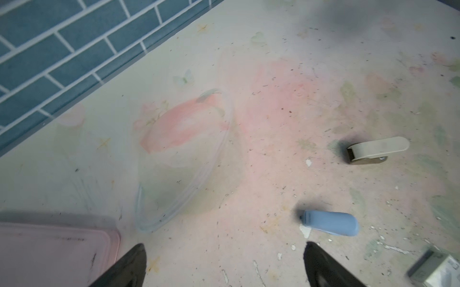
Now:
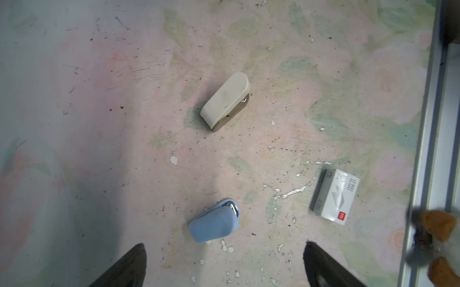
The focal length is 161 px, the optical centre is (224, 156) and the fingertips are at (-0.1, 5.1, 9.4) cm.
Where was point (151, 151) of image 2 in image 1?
[295, 147]
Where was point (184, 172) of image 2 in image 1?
[312, 174]
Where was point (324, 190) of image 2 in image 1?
[431, 266]
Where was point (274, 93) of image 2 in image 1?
[405, 169]
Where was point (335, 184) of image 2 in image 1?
[445, 265]
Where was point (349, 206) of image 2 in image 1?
out of view
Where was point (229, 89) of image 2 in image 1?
[389, 143]
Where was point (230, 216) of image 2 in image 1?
[354, 222]
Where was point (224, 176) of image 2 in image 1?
[341, 198]
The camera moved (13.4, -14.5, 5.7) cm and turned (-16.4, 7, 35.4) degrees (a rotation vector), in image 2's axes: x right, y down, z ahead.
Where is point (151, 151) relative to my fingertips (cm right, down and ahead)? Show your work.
Match in image 1: (295, 147)
Lens distortion: small
Without the rotation = (295, 147) rotated by (16.4, -7, -35.4) degrees = (246, 66)
Disparity in x = 246 − 151 = 95 px
Pixels from centre = 246 − 224 = 22 px
Depth = (focal length × move right − pixels from centre × move ahead) ÷ disparity = (161 × 13.4 − 22 × 5.7) ÷ 95 = (2157.4 − 125.4) ÷ 95 = 2032 ÷ 95 = 21.4 cm
Right of the camera = (x − centre x) × depth ÷ focal length = (151 − 224) × 21.4 ÷ 161 = -9.7 cm
Down from the camera = (y − centre y) × depth ÷ focal length = (151 − 156) × 21.4 ÷ 161 = -0.7 cm
Offset = (right, down, depth) − fingertips = (-9.7, -0.7, 21.4) − (-0.1, 5.1, 9.4) = (-9.6, -5.8, 12.0) cm
If I closed now, would that point be between the fingertips? no
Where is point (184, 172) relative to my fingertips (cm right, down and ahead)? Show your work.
Match in image 1: (312, 174)
Lens distortion: small
Without the rotation = (312, 174) rotated by (16.4, -7, -35.4) degrees = (273, 82)
Disparity in y = 82 − 172 = -90 px
Pixels from centre = 82 − 156 = -74 px
Depth = (focal length × move down − pixels from centre × move ahead) ÷ disparity = (161 × (-14.5) − (-74) × 5.7) ÷ (-90) = (-2334.5 − (-421.8)) ÷ (-90) = -1912.7 ÷ (-90) = 21.3 cm
Right of the camera ≈ -5.2 cm
Down from the camera ≈ 1.9 cm
Offset = (right, down, depth) − fingertips = (-5.2, 1.9, 21.3) − (-0.1, 5.1, 9.4) = (-5.1, -3.2, 11.9) cm
If I closed now, would that point be between the fingertips? no
